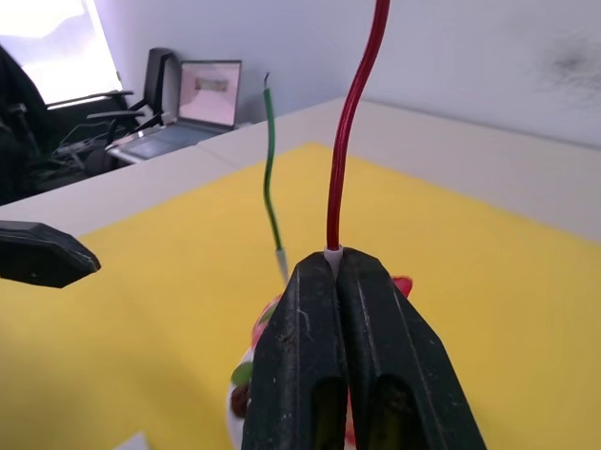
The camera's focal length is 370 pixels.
Give the depth of the surface at 347,400 relative to the camera.
[a] 13 cm
[b] 6 cm

b

Give the depth of the surface at 262,341 relative to the camera.
[a] 3 cm
[b] 7 cm

b

Give the depth of the surface at 298,336 relative to the camera.
[a] 18 cm
[b] 6 cm
[c] 11 cm

b

Give the depth of the surface at 426,325 relative to the camera.
[a] 2 cm
[b] 7 cm
[c] 4 cm

b

Give the depth of the surface at 118,152 relative to the camera.
[a] 115 cm
[b] 82 cm

a

Give the depth of the surface at 426,333 relative to the camera.
[a] 17 cm
[b] 11 cm
[c] 7 cm

c

Report the depth value at the surface at 143,215.
[a] 24 cm
[b] 86 cm
[c] 46 cm
[d] 161 cm

c

